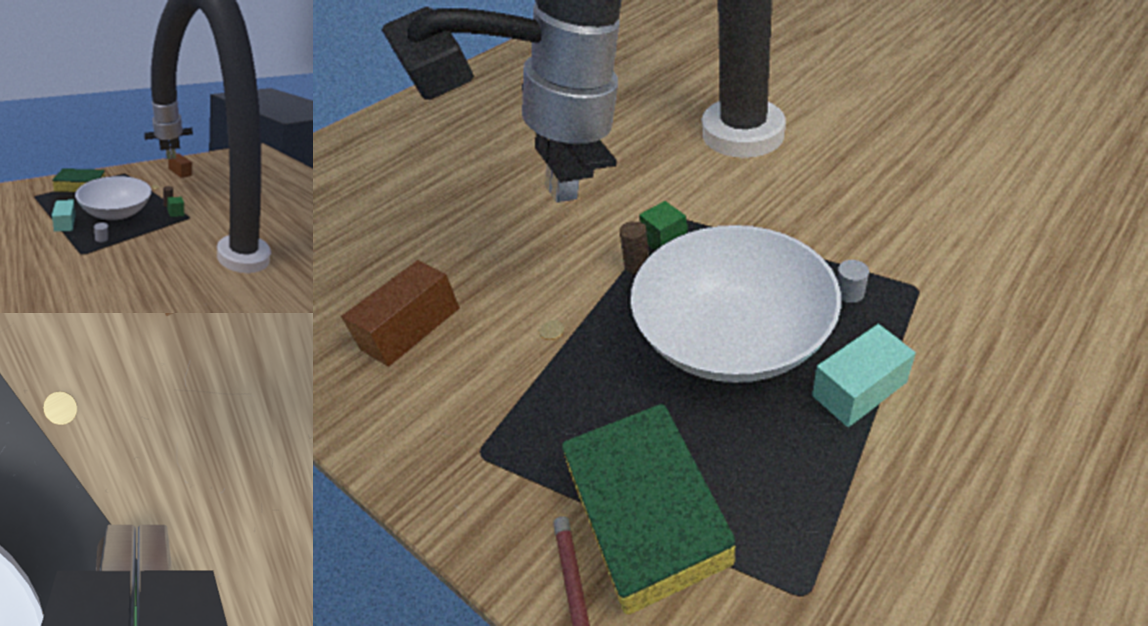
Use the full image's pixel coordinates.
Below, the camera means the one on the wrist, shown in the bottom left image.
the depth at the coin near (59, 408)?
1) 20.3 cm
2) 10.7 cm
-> 1)
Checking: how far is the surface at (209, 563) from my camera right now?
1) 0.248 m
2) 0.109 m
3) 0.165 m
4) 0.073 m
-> 1)
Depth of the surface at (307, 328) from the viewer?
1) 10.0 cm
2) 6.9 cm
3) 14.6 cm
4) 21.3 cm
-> 4)
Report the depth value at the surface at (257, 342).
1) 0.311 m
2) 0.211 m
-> 2)
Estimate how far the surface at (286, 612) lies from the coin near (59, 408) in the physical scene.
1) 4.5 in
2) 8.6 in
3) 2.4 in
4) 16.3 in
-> 2)
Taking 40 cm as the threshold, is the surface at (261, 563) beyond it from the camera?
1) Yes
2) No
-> 2)
